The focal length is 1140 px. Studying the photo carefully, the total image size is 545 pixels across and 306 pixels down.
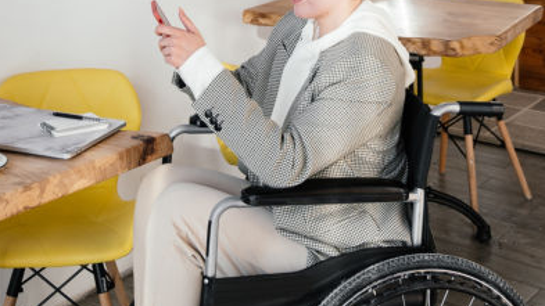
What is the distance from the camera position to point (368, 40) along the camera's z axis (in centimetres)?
223

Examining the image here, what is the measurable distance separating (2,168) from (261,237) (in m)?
0.52

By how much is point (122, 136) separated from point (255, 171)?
0.36 metres

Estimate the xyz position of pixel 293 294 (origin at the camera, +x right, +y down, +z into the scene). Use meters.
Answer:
(0.04, 0.27, 2.16)

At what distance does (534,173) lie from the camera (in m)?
4.38

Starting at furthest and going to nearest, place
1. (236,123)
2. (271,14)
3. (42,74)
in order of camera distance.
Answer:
(271,14) → (42,74) → (236,123)

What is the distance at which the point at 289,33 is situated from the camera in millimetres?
2575

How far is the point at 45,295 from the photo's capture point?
3.19 m

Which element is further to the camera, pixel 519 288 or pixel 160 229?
pixel 519 288

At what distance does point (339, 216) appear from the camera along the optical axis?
87.8 inches

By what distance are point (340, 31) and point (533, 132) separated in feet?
8.82

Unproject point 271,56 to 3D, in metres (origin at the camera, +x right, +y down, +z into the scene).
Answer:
(0.00, -0.22, 2.61)

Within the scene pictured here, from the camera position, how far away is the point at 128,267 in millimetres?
3554

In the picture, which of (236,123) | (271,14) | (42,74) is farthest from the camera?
(271,14)

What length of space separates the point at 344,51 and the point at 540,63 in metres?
3.44

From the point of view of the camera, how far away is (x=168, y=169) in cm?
251

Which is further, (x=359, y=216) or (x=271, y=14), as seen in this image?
(x=271, y=14)

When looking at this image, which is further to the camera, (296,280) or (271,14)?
(271,14)

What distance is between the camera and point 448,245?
3.67 meters

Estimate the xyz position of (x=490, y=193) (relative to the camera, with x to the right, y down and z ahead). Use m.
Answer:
(0.79, 0.15, 4.18)

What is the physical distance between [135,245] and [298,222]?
1.30 feet

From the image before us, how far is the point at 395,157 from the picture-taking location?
2.31m

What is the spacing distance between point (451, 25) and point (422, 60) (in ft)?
0.47
